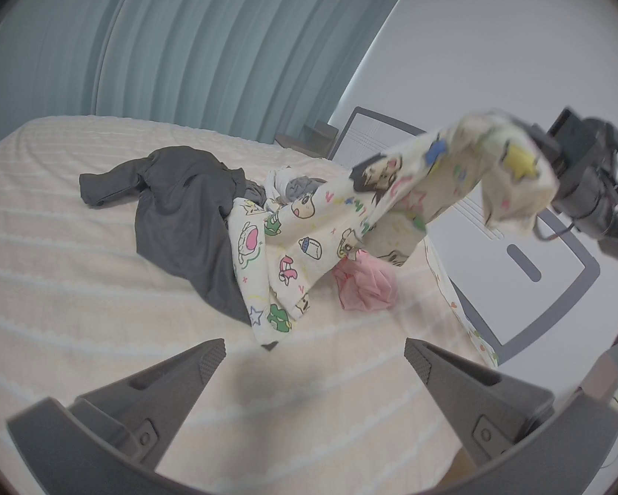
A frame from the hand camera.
Question: If I'm looking through this camera, how far away is the surface at (x=347, y=349)?
Answer: around 284 mm

Question: What's the difference between how far the surface at (x=354, y=161) is and how far the surface at (x=404, y=308) is from the camera?
Answer: around 691 mm

Question: I'd like to know the distance between the surface at (x=359, y=269) and the surface at (x=354, y=161).
Answer: around 925 mm

Question: Tell me the distance from the camera to the surface at (x=359, y=269).
Answer: around 399 mm

